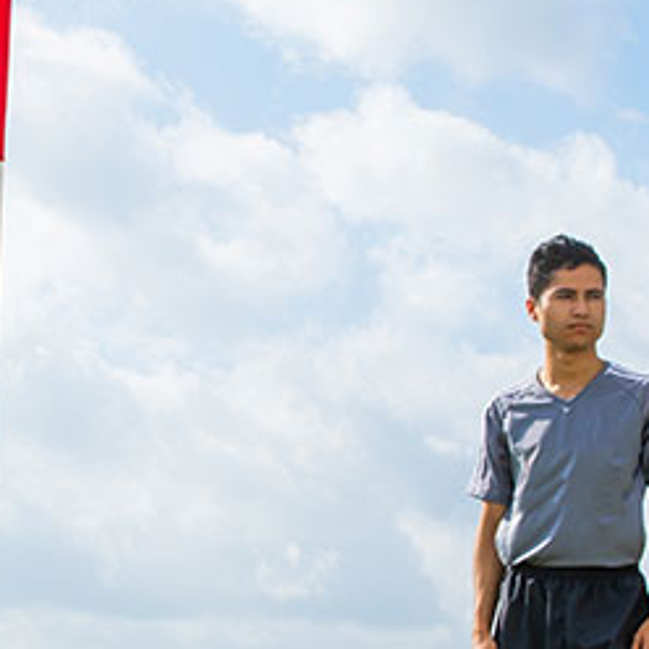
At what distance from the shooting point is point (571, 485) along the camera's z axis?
6.18 m

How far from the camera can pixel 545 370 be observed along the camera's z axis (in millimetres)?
6553

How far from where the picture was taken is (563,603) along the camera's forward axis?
6.12 meters

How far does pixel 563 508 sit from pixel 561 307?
0.82 m

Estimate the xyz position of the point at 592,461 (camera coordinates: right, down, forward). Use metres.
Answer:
(1.06, 0.55, 6.17)

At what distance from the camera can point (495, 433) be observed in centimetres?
660

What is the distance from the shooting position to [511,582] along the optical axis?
6.33 meters

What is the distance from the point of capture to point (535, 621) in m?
6.17

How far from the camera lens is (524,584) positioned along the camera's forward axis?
6.25 meters

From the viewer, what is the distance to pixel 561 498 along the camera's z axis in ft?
20.3

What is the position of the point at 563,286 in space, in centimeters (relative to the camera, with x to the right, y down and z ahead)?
(97, -15, 638)

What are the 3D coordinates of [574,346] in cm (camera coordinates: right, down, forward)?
(102, 9, 639)

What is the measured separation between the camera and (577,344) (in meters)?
6.38
